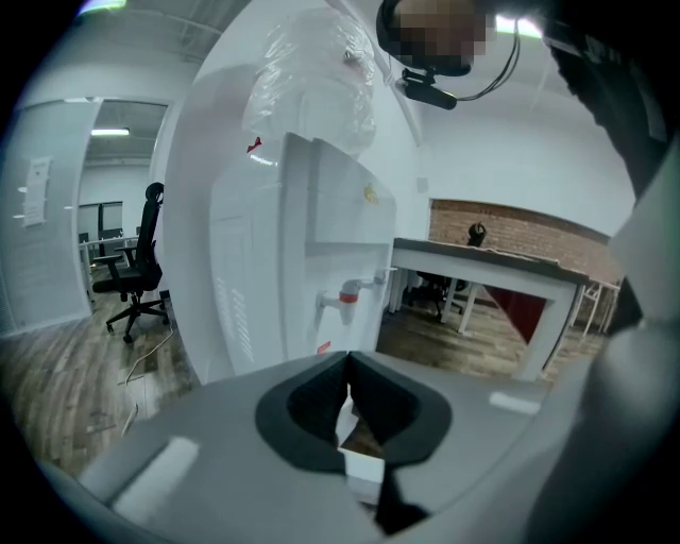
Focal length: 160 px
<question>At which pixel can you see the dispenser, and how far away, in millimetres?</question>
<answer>column 307, row 211, 135 mm</answer>
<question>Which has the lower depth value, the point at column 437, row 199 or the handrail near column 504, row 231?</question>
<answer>Not in this picture</answer>
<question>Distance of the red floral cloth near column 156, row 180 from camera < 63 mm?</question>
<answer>No red floral cloth in this image</answer>
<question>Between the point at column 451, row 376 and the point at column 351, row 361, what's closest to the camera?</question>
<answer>point at column 451, row 376</answer>
